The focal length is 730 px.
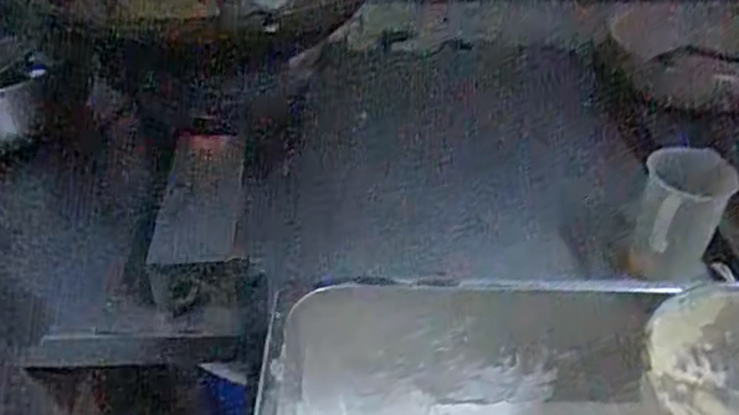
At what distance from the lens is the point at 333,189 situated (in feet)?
2.820

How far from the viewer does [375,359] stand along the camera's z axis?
0.667 m

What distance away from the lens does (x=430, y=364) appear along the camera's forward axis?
68.6 cm

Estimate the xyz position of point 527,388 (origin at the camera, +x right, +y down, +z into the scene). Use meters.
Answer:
(0.156, 0.179, 0.720)

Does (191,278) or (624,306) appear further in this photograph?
(191,278)

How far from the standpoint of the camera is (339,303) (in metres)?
0.636

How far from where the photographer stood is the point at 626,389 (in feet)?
2.370

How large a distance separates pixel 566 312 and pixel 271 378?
28.7cm

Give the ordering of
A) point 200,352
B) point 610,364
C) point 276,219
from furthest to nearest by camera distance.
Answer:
point 276,219 > point 200,352 > point 610,364

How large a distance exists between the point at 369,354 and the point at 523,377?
0.163m

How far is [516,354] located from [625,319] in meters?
0.107

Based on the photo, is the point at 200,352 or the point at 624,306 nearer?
the point at 624,306

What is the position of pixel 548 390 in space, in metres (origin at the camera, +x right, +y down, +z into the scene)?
(0.178, 0.182, 0.724)

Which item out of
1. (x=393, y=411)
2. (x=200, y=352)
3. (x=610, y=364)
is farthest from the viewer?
(x=200, y=352)

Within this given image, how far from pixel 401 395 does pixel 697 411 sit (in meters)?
0.251

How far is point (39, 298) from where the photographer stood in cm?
72.4

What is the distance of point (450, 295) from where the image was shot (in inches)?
25.49

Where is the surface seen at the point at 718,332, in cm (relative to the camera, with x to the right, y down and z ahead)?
(32.9, 11.8, 68.4)

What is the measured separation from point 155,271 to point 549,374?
16.29 inches

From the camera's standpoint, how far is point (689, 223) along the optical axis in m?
0.817

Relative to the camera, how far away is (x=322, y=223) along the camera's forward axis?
0.889 metres

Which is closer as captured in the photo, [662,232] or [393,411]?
[393,411]

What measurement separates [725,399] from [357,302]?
33.8 cm
